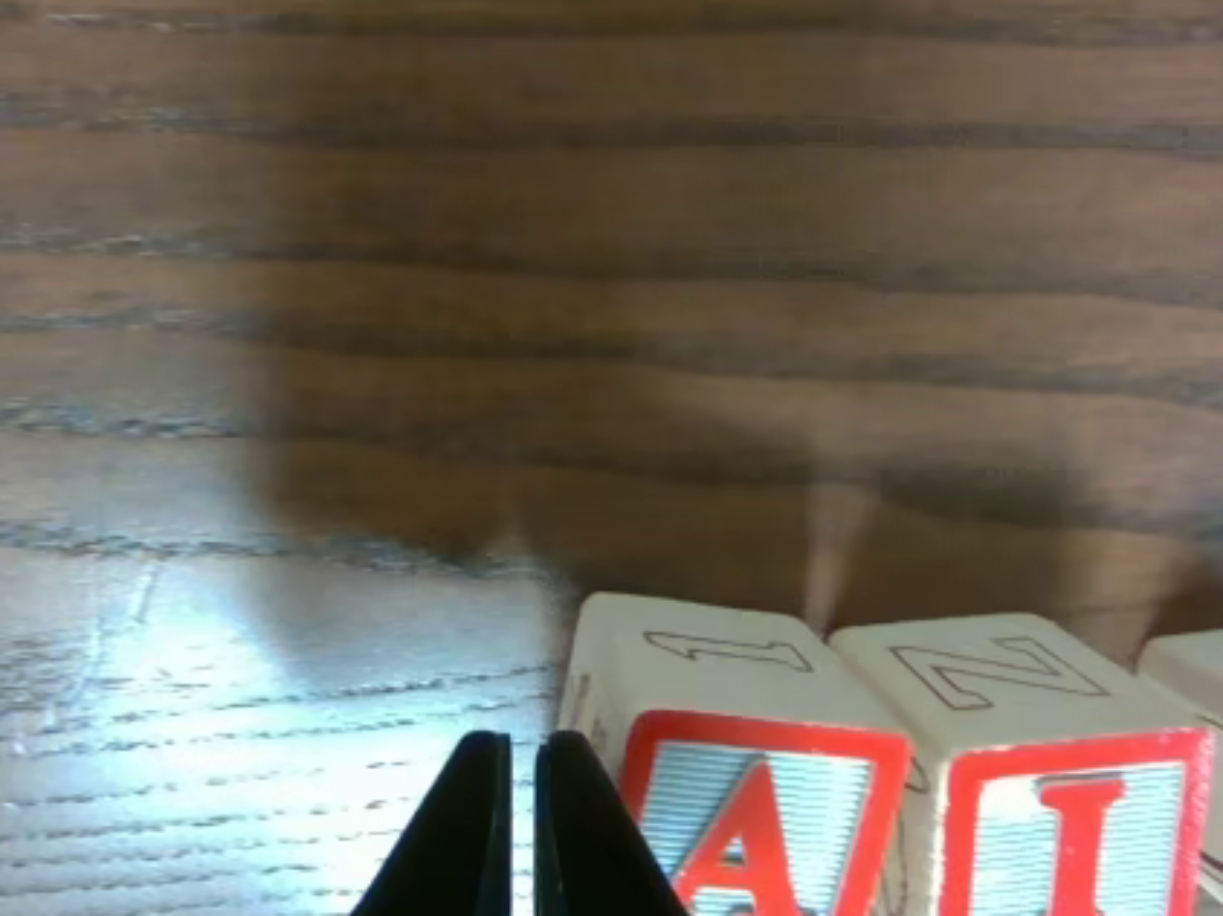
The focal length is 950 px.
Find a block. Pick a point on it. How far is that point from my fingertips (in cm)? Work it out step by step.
Where the fingertips would meet: pixel (508, 778), depth ~ 9.5 cm
Block: pixel (1041, 865), depth ~ 9.8 cm
Forward = object depth - fingertip depth = 9.8 - 9.5 = 0.3 cm
Right of the fingertips ~ 5.6 cm
Down from the fingertips ~ 1.0 cm
Distance = sqrt(forward**2 + right**2 + down**2) = sqrt(0.3**2 + 5.6**2 + 1.0**2) = 5.7 cm
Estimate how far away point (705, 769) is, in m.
0.092
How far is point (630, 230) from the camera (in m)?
0.109
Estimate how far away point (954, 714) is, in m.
0.100
